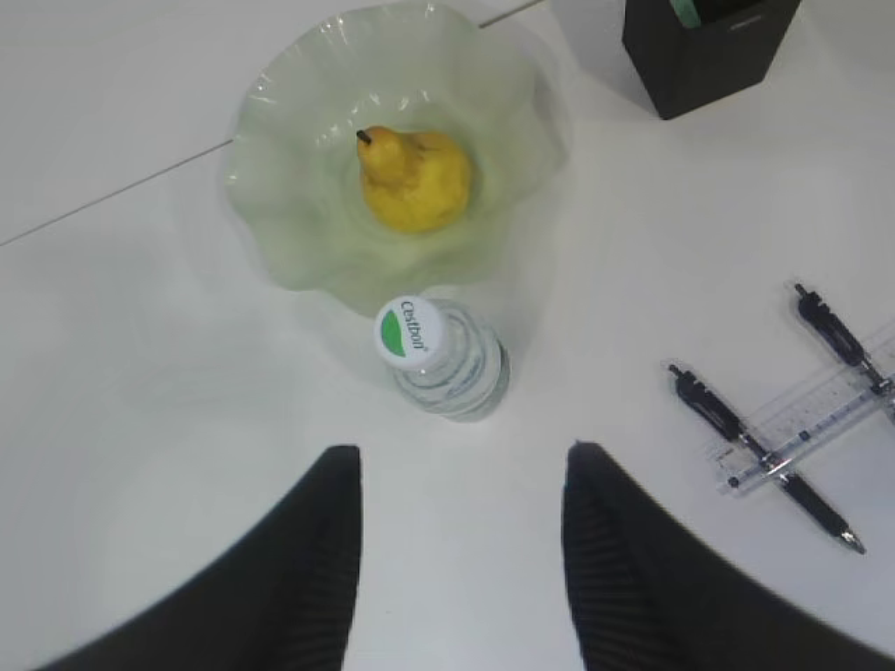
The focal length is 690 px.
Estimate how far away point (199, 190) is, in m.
0.529
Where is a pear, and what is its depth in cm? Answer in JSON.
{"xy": [414, 179], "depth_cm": 42.8}
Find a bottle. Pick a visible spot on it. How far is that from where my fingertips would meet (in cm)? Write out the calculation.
Where the fingertips would meet: pixel (461, 494), depth ≈ 12.0 cm
Bottle: pixel (446, 359), depth ≈ 30.2 cm
Forward = object depth - fingertip depth = 30.2 - 12.0 = 18.2 cm
Right of the fingertips ≈ -0.3 cm
Down from the fingertips ≈ -1.1 cm
Distance = √(forward² + right² + down²) = √(18.2² + (-0.3)² + (-1.1)²) = 18.2 cm
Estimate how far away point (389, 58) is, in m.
0.491
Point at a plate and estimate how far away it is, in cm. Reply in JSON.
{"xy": [280, 211], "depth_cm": 47.6}
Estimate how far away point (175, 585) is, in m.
0.463
